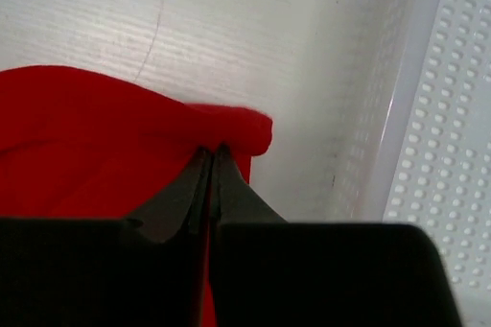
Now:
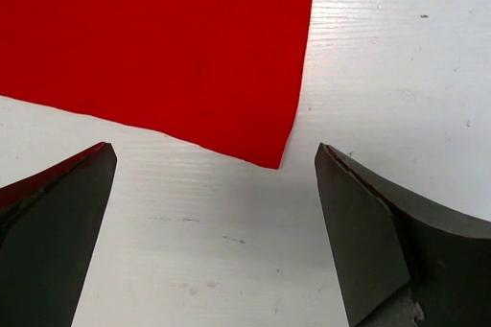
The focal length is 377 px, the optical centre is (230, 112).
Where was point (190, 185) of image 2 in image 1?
out of view
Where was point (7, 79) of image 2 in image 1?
out of view
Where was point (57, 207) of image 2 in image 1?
on the gripper
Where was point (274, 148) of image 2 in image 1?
out of view
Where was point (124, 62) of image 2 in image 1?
out of view
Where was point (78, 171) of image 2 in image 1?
on the gripper
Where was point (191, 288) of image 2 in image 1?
out of view
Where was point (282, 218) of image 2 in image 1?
out of view
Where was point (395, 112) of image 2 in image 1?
out of view
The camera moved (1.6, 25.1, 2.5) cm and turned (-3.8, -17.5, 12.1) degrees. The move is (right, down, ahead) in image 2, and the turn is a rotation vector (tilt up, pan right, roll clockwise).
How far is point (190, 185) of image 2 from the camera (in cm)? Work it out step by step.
Same point in image 1: out of view, so can't triangulate
Estimated depth ~ 26.9 cm
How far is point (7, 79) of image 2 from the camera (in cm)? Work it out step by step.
Same point in image 1: out of view, so can't triangulate
Estimated depth ~ 27.9 cm
